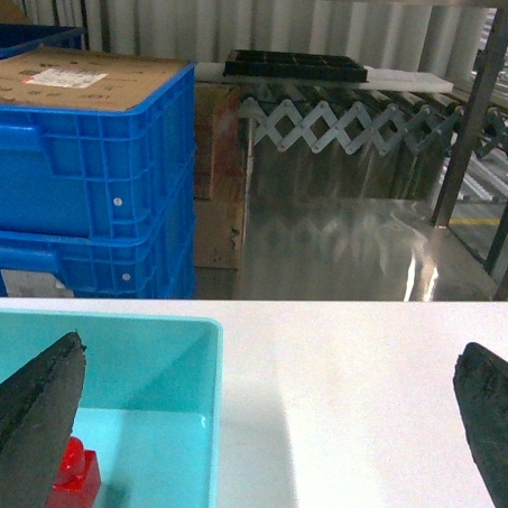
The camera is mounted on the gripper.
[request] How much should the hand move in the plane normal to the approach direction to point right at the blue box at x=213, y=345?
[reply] 24 millimeters left; 165 millimeters down.
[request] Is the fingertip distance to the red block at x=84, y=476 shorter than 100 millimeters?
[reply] No.
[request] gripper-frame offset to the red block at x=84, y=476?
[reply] 106 millimeters left; 209 millimeters down; 104 millimeters forward.
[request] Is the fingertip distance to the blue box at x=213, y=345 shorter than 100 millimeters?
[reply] No.
